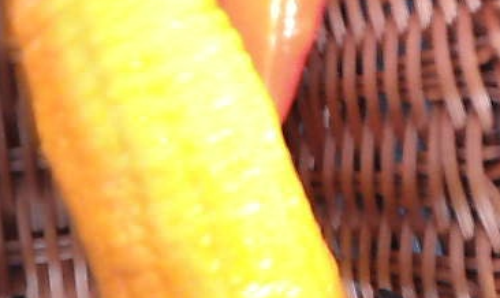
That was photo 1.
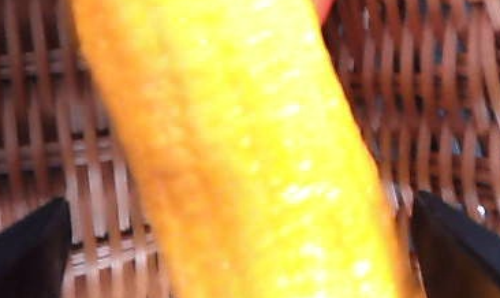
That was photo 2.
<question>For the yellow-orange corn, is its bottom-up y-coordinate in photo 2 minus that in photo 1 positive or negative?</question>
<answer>positive</answer>
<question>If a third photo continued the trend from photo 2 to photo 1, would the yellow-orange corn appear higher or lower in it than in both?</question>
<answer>lower</answer>
